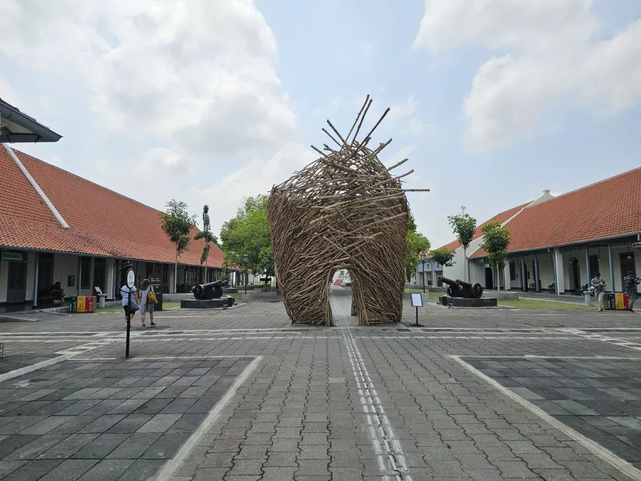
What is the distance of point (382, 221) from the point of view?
34.6 feet

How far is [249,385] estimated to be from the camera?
5227mm

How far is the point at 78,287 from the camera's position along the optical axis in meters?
19.8

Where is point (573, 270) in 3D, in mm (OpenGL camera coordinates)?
(18289, -2195, -27703)

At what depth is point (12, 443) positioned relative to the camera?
3.47 metres

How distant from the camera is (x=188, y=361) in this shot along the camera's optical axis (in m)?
6.84

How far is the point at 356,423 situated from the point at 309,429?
50 cm

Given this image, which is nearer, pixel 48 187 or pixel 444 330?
pixel 444 330

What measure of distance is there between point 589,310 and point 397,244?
10.8 meters

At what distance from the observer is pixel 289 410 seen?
4270 mm

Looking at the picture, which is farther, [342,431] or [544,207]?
[544,207]

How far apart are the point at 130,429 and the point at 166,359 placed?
342 cm

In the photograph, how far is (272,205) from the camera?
11742 mm

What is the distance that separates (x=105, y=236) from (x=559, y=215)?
31.4 metres

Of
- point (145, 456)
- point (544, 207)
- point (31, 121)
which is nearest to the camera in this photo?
point (145, 456)

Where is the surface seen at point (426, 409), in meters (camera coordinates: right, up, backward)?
(1.18, -1.89, -4.29)

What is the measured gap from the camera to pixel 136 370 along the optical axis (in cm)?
619

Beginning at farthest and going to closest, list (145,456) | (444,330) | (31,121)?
(444,330) > (31,121) > (145,456)

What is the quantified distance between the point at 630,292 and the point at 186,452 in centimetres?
1839

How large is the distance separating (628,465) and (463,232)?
26585mm

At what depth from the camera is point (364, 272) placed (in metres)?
10.7

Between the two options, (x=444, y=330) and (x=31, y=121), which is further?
(x=444, y=330)

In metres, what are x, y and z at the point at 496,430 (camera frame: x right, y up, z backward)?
(1.71, -1.84, -3.71)
